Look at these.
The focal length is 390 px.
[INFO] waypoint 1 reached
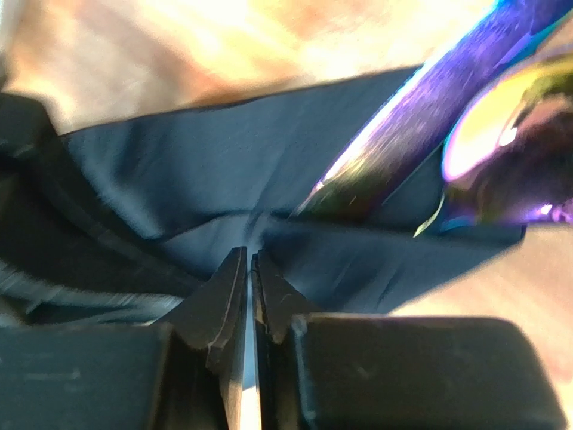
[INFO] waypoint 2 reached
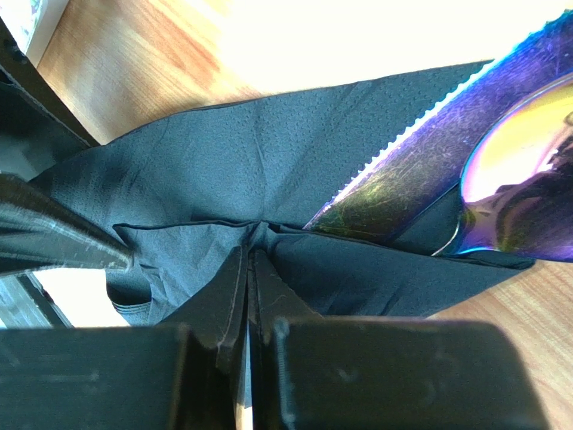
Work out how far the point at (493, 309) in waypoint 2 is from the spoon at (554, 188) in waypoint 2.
Somewhere around 1.6 inches.

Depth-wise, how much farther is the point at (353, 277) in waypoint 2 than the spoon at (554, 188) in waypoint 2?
About 1.4 inches.

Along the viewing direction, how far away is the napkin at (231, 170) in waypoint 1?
Somewhere near 5.6 inches.

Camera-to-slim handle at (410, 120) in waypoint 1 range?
Roughly 4.2 inches.

